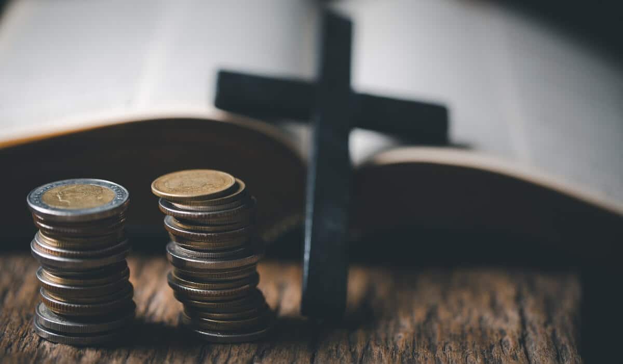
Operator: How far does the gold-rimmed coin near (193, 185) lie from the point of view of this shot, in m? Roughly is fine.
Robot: The gold-rimmed coin near (193, 185) appears at a camera distance of 0.24 m.
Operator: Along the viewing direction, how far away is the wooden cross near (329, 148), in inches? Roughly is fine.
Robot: Seen from the camera, the wooden cross near (329, 148) lies at a depth of 11 in.
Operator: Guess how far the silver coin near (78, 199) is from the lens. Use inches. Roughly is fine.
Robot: In camera coordinates, the silver coin near (78, 199) has a depth of 9 in.
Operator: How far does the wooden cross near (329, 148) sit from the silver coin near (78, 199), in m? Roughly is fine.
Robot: The segment joining the silver coin near (78, 199) and the wooden cross near (329, 148) has a length of 0.08 m.
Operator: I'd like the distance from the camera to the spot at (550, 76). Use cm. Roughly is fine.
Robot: The depth of the spot at (550, 76) is 37 cm.
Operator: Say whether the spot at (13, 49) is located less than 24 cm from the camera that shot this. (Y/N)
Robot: N
